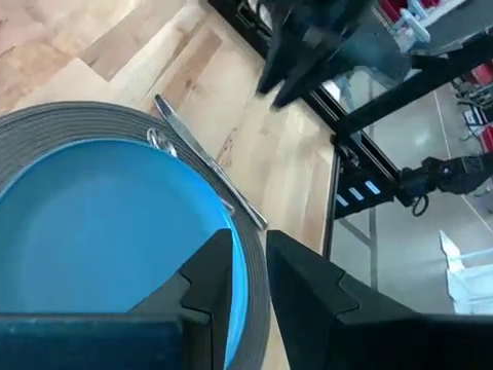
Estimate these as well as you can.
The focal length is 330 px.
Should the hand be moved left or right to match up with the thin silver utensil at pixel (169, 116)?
left
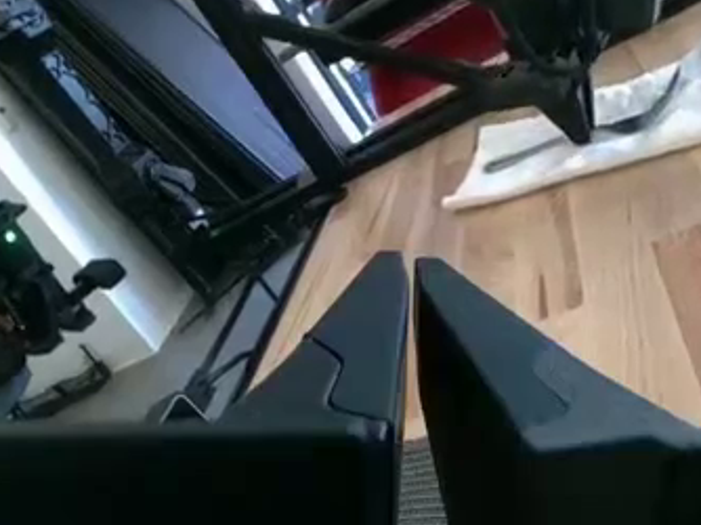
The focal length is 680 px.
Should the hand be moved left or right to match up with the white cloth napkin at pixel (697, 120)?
right
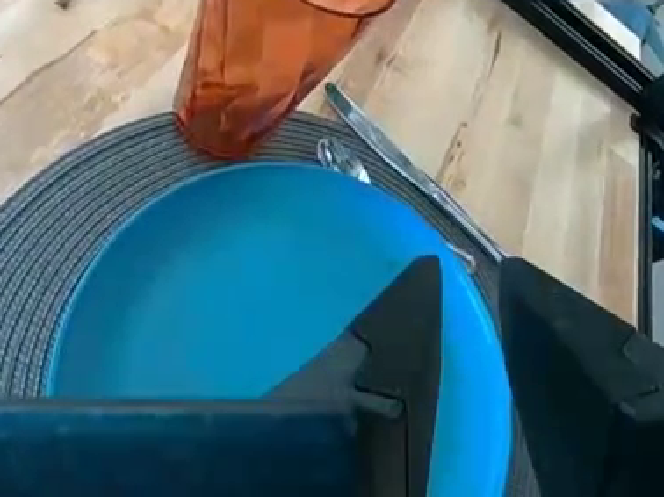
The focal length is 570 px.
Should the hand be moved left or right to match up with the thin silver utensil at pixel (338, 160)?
left
